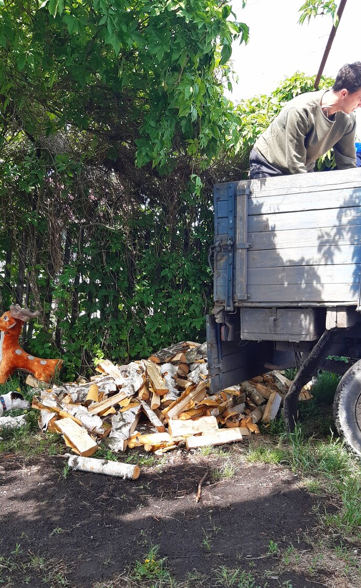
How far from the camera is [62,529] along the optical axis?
2850mm

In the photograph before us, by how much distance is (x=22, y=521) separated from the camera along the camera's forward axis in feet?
9.65

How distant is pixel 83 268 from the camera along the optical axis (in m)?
5.80

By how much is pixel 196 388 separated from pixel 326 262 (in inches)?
78.3

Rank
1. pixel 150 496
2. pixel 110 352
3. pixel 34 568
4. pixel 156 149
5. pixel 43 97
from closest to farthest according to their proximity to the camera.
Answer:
pixel 34 568 < pixel 150 496 < pixel 156 149 < pixel 43 97 < pixel 110 352

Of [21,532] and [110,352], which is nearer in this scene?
[21,532]

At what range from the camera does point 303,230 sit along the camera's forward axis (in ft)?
11.4

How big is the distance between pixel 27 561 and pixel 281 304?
2.36 meters

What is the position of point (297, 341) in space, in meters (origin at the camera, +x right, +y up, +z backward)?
(0.93, -0.38, -3.63)

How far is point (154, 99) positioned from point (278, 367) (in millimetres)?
2779

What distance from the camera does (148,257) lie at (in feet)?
19.1

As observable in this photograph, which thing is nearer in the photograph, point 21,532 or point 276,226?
point 21,532

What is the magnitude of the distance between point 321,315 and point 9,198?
411cm

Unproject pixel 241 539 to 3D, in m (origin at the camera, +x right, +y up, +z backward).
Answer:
(0.36, -1.44, -2.70)

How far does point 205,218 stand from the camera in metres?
6.00

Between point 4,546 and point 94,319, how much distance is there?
11.0 feet

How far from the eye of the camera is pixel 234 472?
3573 millimetres

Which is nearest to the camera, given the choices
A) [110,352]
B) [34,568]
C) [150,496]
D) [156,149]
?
[34,568]

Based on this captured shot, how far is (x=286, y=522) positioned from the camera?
9.42 feet

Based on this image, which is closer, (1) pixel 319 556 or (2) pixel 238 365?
(1) pixel 319 556

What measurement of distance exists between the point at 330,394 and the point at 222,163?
2.99 meters

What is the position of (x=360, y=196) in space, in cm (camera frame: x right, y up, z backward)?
(127, 69, -324)

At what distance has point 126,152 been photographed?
5525 millimetres
